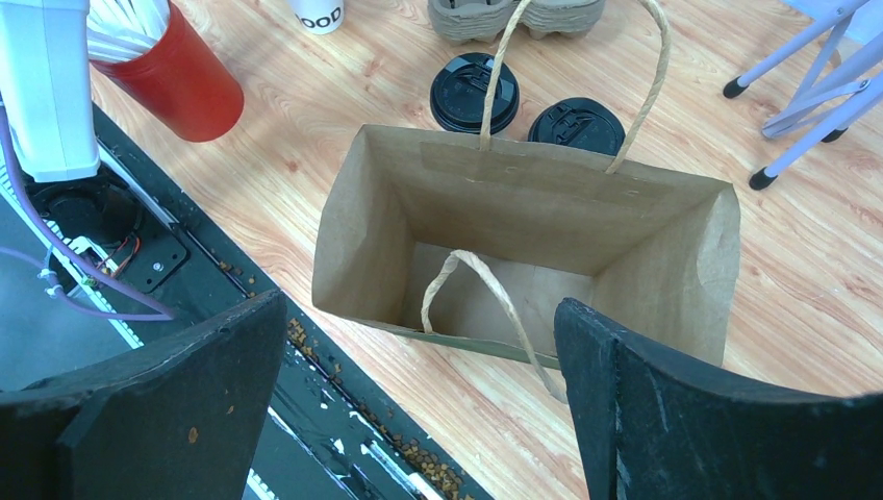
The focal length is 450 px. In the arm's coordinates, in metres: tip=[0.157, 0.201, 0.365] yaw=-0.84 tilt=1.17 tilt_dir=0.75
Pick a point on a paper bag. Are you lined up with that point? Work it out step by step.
Paper bag: pixel (541, 198)
Going straight down, the gripper lands at: (451, 358)
Gap right in the picture ~ 0.070 m
Gap up in the picture ~ 0.097 m
Picture right, in the arm's axes = (cos(yaw), sin(yaw)) = (cos(-0.84), sin(-0.84)) = (0.667, -0.745)
Picture up, in the arm's axes = (-sin(yaw), cos(yaw)) = (0.745, 0.667)
Move = gap right * picture right + gap up * picture up = 0.070 * (0.667, -0.745) + 0.097 * (0.745, 0.667) = (0.119, 0.013) m
New position = tip + move = (0.157, 0.201) + (0.119, 0.013) = (0.276, 0.214) m
Distance to move = sqrt(0.119**2 + 0.013**2) = 0.120 m
Lined up (within 0.02 m)? 0.120 >= 0.02, so no
